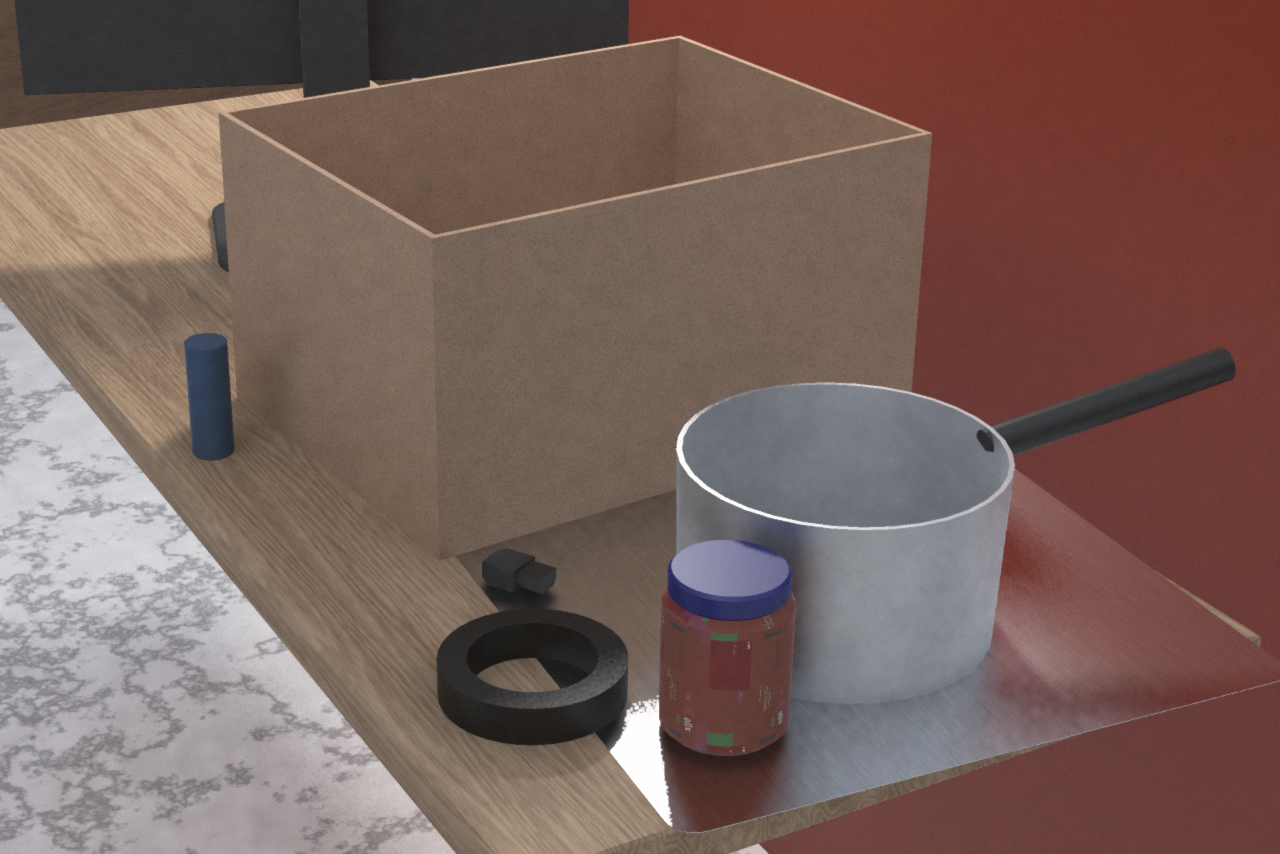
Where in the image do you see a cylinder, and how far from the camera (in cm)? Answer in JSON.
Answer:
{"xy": [209, 396], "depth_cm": 149.9}

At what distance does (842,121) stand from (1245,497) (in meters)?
0.43

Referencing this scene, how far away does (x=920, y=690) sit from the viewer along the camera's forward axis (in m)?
1.26

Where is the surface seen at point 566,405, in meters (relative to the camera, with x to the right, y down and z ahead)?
(-0.048, -0.014, 1.409)

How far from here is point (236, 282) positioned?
1.57m

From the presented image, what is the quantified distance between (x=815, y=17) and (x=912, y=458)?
773 mm

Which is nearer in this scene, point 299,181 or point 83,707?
point 299,181

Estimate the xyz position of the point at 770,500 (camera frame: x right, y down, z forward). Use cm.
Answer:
(8.4, 4.7, 140.1)

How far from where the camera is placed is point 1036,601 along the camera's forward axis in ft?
4.47

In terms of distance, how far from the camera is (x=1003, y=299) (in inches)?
73.80

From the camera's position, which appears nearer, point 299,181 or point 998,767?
point 299,181

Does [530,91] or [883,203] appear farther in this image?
[530,91]

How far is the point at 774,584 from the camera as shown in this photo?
1167 millimetres

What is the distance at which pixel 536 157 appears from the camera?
168.8cm

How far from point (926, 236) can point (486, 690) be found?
87.9cm

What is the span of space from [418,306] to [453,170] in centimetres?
33.4

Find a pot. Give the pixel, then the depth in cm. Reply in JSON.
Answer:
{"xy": [884, 473], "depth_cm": 139.3}

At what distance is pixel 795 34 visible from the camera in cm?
207.2

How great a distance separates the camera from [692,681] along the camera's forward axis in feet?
3.86
